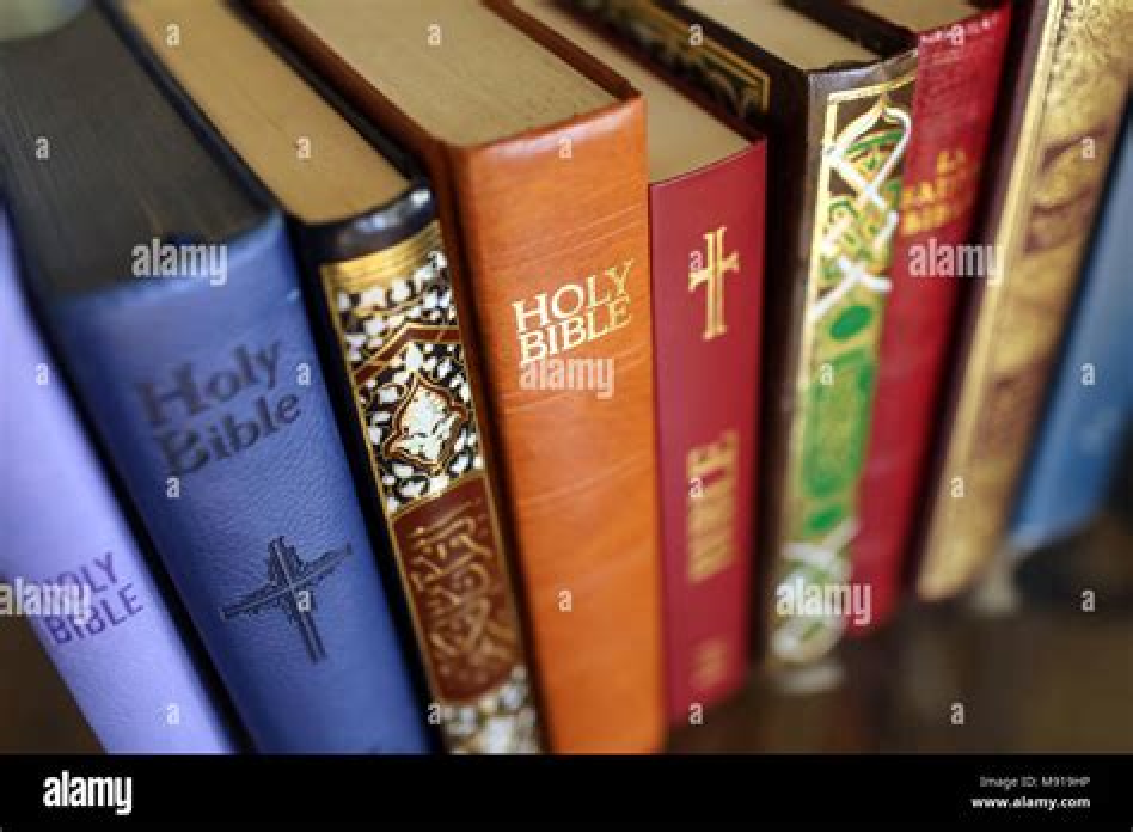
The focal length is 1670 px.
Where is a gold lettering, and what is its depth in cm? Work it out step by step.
Location: (713, 508)
Endpoints: (706, 579), (725, 431)
Span in the image = √((725 - 706)² + (579 - 431)²) = 149 px
Actual span ≈ 5.1 cm
Distance from the camera = focal length × actual span / span in the image = 1670 × 5.1 / 149 = 57.2 cm
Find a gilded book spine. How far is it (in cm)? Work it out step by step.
Location: (436, 486)
Endpoints: (378, 252), (498, 749)
Span in the image = √((498 - 378)² + (749 - 252)²) = 511 px
Actual span ≈ 15.0 cm
Distance from the camera = focal length × actual span / span in the image = 1670 × 15.0 / 511 = 49.0 cm
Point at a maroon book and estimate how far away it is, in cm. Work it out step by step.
Location: (708, 417)
Endpoints: (703, 704), (718, 163)
Span in the image = √((718 - 703)² + (704 - 163)²) = 541 px
Actual span ≈ 17.3 cm
Distance from the camera = focal length × actual span / span in the image = 1670 × 17.3 / 541 = 53.4 cm
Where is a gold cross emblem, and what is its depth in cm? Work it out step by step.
Location: (713, 280)
Endpoints: (708, 340), (718, 228)
Span in the image = √((718 - 708)² + (340 - 228)²) = 112 px
Actual span ≈ 3.4 cm
Distance from the camera = focal length × actual span / span in the image = 1670 × 3.4 / 112 = 50.7 cm
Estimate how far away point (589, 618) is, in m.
0.557
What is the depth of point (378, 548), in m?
0.507
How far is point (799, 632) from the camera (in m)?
0.621
